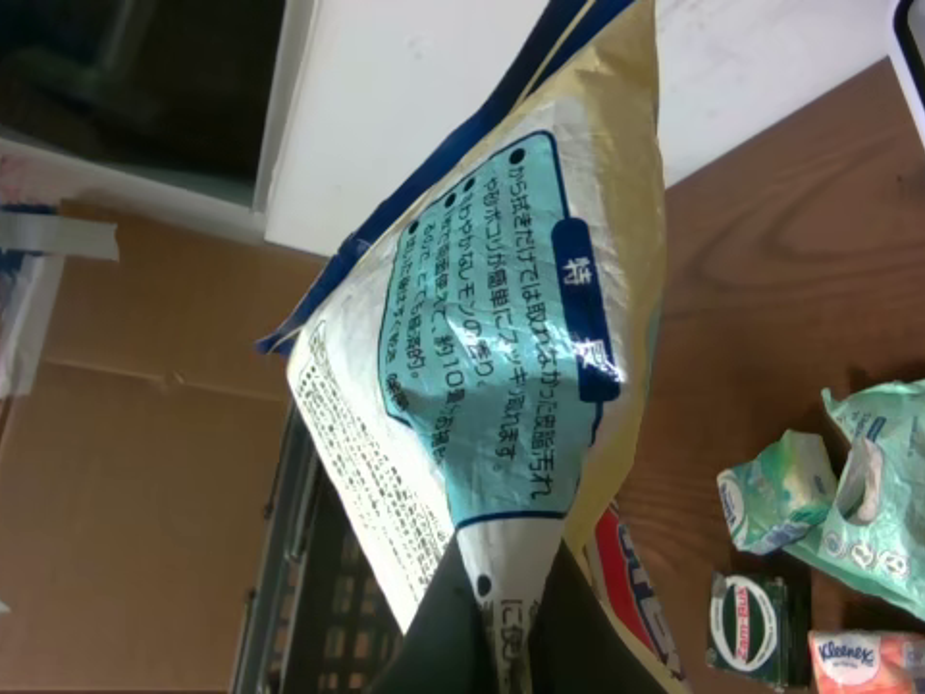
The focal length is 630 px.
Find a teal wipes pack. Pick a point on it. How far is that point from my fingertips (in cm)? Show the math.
Where the fingertips would meet: at (488, 573), depth ≈ 9.5 cm
Teal wipes pack: at (877, 546), depth ≈ 31.5 cm
Ahead = object depth − fingertip depth = 31.5 − 9.5 = 22.0 cm
Right of the fingertips ≈ 19.8 cm
Down from the fingertips ≈ 6.8 cm
Total distance = √(ahead² + right² + down²) = √(22.0² + 19.8² + 6.8²) = 30.4 cm
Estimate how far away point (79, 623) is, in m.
0.754
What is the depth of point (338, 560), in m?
0.482
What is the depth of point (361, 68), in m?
0.507
